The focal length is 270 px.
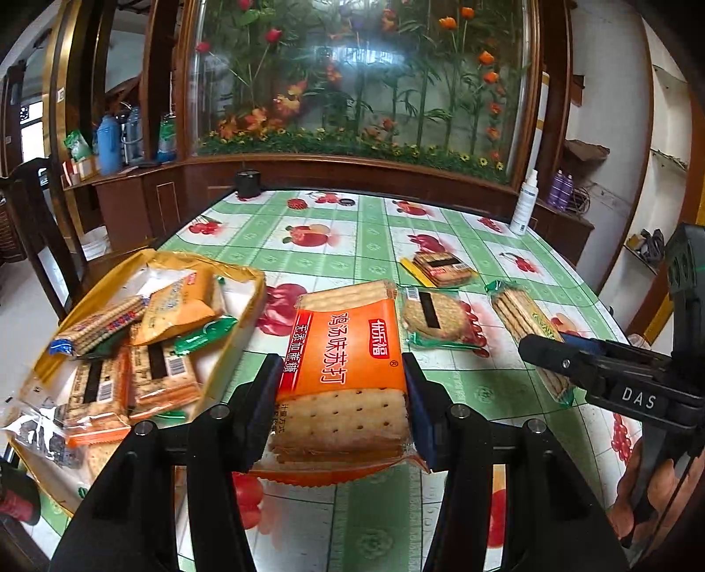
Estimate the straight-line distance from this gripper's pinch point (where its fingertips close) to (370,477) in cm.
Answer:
10.2

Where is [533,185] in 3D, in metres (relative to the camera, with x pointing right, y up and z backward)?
(0.469, 0.249, -0.493)

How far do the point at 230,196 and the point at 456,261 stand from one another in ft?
1.67

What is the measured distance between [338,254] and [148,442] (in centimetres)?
35.8

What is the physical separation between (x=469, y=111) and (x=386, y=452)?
1.52m

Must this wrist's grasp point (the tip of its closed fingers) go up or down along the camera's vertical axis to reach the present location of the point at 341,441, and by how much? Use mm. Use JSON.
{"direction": "down", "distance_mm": 19}

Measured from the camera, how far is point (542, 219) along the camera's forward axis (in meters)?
1.14

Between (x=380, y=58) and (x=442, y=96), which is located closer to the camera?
(x=380, y=58)

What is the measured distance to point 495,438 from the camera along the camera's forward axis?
6.6cm

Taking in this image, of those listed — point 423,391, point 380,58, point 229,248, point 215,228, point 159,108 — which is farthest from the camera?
point 159,108

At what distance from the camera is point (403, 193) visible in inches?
49.50

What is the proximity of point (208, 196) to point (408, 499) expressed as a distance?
58.40 inches

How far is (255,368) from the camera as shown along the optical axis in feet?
0.74

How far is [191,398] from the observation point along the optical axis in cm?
17.1

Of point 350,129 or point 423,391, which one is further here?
point 350,129

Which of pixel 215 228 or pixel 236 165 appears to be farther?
pixel 236 165

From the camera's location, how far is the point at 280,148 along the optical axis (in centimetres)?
117.5

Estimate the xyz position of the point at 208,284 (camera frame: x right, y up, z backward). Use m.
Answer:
(-0.122, 0.004, -0.236)

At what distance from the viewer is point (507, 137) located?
3.575 ft

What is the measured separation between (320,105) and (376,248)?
3.417 ft

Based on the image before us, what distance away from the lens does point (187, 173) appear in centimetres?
118.3

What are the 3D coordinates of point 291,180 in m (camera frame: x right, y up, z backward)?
(-0.228, 0.524, -1.235)

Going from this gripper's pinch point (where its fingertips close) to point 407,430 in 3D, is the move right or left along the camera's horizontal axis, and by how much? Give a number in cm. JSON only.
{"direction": "right", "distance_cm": 2.5}

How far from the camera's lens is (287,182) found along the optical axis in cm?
124.0

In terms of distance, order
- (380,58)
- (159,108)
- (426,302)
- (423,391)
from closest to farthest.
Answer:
(423,391)
(426,302)
(380,58)
(159,108)

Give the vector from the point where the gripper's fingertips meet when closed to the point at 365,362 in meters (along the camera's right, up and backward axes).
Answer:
(0.012, 0.004, 0.020)

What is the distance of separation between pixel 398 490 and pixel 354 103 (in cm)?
137.4
